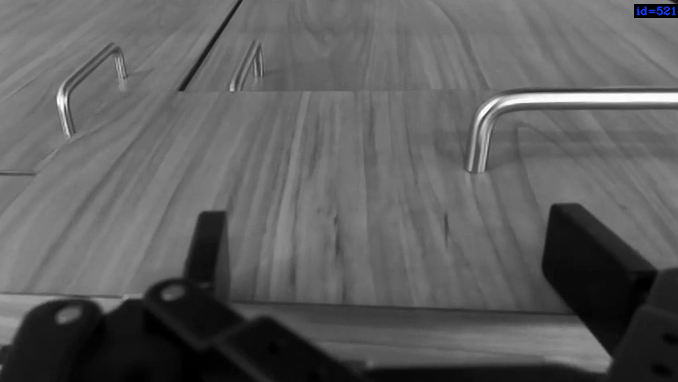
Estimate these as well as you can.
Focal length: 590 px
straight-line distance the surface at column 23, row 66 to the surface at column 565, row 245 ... 46.2 centimetres.
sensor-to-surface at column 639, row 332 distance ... 9.7 centimetres.
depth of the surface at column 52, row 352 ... 9.2 centimetres.
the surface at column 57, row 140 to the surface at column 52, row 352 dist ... 29.5 centimetres.
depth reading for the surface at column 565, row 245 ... 15.6 centimetres.
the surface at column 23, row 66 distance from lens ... 46.6 centimetres.
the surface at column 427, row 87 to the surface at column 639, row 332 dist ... 33.9 centimetres.
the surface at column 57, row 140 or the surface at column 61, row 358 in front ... The surface at column 61, row 358.
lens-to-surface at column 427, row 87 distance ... 42.3 centimetres.
